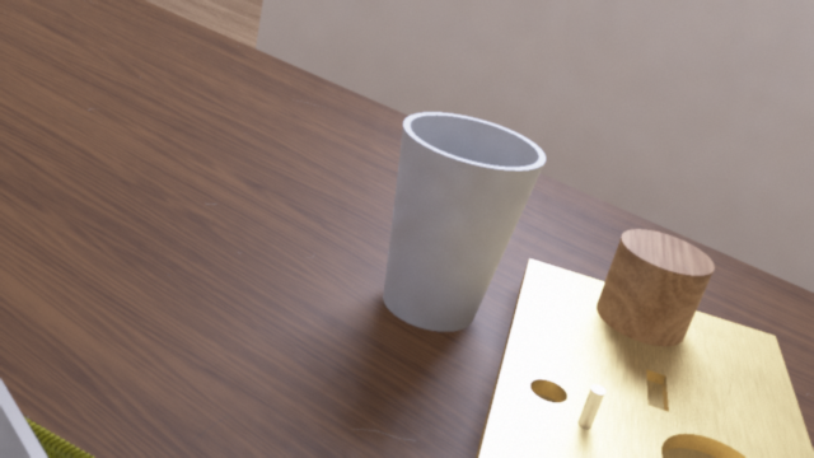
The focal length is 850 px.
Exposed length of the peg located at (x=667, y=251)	39mm
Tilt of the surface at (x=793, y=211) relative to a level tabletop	90°
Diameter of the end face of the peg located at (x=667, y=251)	45mm
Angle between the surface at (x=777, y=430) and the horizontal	0°
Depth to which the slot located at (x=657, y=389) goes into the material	5mm
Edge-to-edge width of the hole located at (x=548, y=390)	16mm
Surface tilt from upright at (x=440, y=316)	7°
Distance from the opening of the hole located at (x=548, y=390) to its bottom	8mm
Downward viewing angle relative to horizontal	24°
